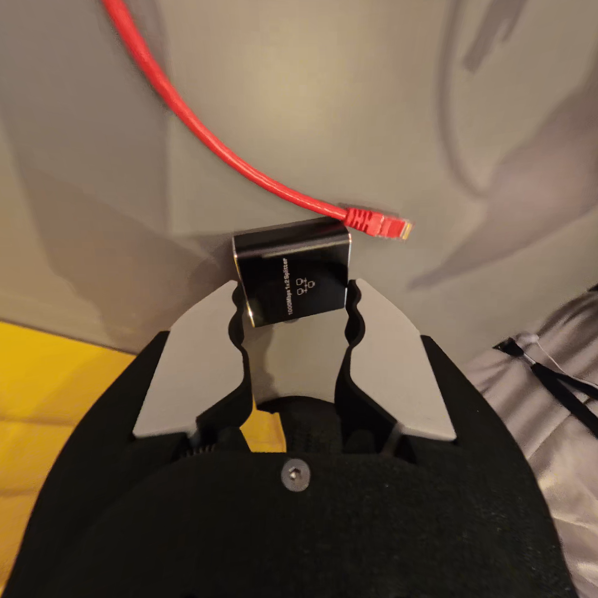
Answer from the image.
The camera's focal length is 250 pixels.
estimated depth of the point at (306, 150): 11.2cm
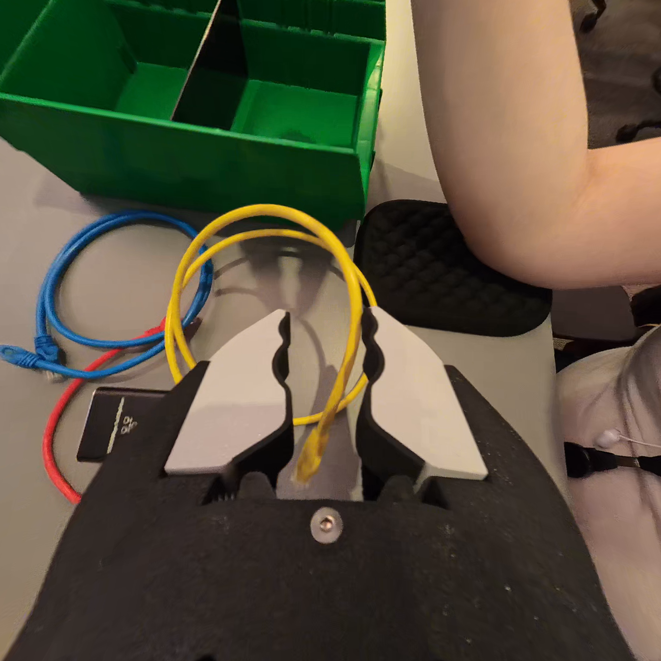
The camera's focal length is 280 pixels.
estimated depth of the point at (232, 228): 27.3cm
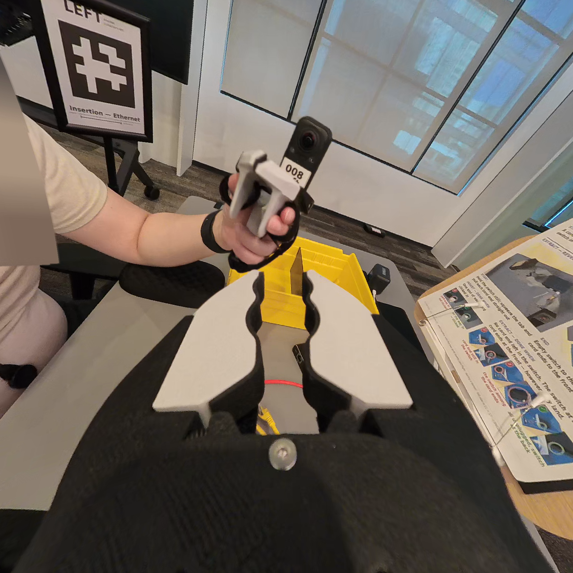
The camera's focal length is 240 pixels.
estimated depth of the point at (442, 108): 246.3cm
